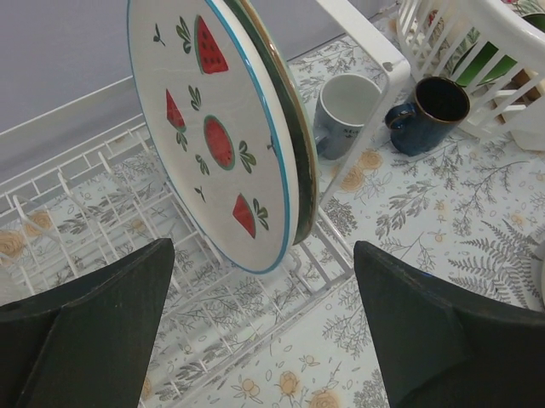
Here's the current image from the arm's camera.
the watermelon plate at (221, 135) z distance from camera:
21.9 centimeters
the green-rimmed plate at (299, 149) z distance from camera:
15.5 centimeters
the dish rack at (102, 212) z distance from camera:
36.8 centimeters
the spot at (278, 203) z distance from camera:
19.1 centimeters
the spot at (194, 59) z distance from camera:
20.3 centimeters
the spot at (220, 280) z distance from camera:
34.4 centimeters
